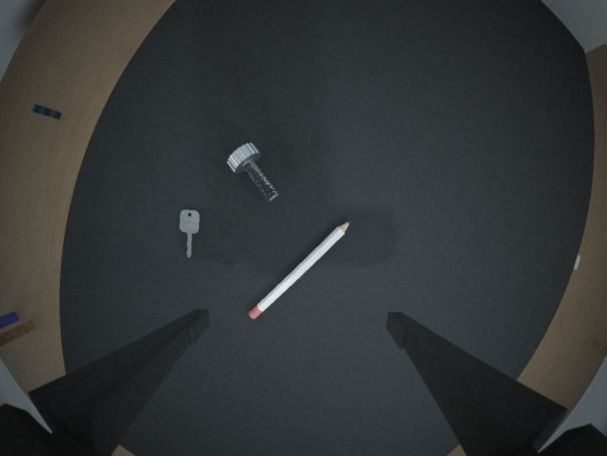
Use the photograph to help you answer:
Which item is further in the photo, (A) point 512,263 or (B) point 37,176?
(B) point 37,176

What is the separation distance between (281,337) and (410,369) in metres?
0.16

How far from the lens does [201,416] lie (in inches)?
9.55

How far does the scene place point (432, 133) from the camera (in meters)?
0.21

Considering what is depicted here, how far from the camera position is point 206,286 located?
0.23 m

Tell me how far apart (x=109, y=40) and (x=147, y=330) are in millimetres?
1752

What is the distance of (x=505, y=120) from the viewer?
0.20 m

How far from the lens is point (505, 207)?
210 mm

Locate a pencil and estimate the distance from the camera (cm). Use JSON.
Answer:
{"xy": [298, 270], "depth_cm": 21.3}

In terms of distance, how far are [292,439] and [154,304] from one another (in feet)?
0.84

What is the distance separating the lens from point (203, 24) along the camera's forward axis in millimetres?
200

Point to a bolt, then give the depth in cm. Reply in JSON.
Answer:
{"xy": [247, 163], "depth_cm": 19.4}

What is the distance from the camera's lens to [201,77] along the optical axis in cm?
20.7

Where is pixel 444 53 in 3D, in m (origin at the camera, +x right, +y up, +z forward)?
(0.167, 0.205, 0.197)

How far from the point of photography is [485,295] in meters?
0.22

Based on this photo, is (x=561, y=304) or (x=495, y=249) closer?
(x=495, y=249)

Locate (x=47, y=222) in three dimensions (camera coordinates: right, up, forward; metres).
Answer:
(-1.648, 0.035, 0.917)

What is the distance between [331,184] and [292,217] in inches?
1.83

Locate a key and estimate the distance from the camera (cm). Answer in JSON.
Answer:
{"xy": [190, 226], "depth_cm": 21.7}
